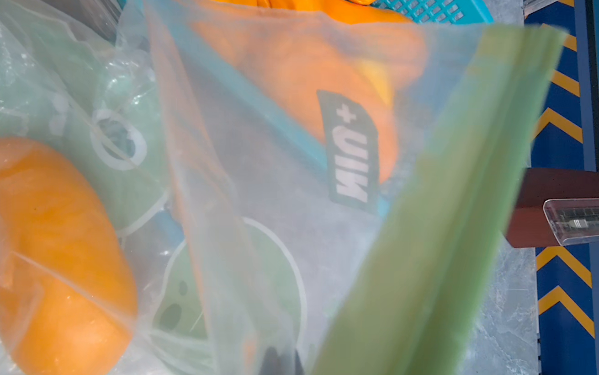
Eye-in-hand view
**Question:** how far between the surface at [532, 273] and the surface at [563, 147]
Report lengths in m. Just the number.
**Answer:** 0.243

**Question:** The surface at [577, 185] or the surface at [11, 102], farther from camera?
**Answer:** surface at [577, 185]

**Question:** Work out whether the surface at [23, 134] or the surface at [563, 147] is the more distant one.
**Answer:** surface at [563, 147]

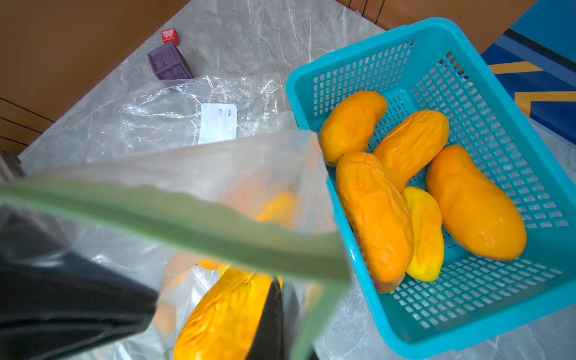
**Question:** how far between the surface at [473, 335] and the surface at [509, 188]
Report lengths in m. Just the number.
**Answer:** 0.191

**Question:** The surface at [445, 190] or the surface at [326, 28], farther from camera?
**Answer:** surface at [326, 28]

**Question:** Work out whether the surface at [509, 188] or the surface at [73, 271] is the more distant one.
**Answer:** surface at [509, 188]

